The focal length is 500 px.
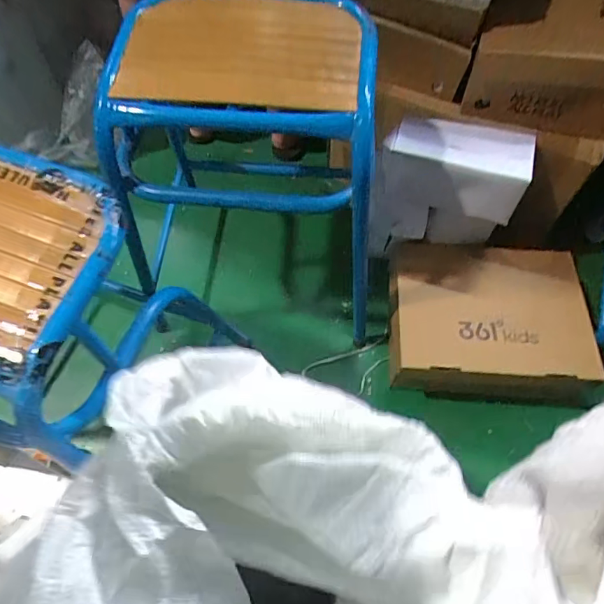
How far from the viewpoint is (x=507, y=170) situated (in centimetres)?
74.4

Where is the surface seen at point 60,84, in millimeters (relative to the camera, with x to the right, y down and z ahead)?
(-487, -439, 1004)

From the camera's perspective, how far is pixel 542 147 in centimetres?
76.9

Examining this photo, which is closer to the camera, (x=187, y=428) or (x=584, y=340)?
(x=187, y=428)

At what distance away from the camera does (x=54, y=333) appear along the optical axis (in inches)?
17.97

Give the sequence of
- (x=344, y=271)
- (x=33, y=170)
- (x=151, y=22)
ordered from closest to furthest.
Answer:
1. (x=33, y=170)
2. (x=151, y=22)
3. (x=344, y=271)

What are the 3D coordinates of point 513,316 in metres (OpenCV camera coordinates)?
(0.341, 0.023, 0.805)

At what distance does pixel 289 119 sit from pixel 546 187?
0.499m

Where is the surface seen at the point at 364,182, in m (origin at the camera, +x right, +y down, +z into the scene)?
(0.087, -0.166, 0.692)

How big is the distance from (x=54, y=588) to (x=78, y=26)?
46.12 inches

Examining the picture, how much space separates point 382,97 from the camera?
832 millimetres

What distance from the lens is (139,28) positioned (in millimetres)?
623

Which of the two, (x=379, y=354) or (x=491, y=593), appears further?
(x=379, y=354)

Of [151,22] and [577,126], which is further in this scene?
[577,126]

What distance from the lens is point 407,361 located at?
77.2 centimetres

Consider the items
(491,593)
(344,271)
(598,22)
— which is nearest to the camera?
(491,593)

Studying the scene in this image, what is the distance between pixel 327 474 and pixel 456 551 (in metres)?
0.076

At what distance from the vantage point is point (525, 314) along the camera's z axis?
806mm

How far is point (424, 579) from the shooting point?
226mm

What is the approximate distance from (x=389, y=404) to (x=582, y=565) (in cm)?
68.2

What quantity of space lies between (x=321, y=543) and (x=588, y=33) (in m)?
0.808

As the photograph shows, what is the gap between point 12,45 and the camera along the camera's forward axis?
97.3cm

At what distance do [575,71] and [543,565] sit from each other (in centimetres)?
69.8
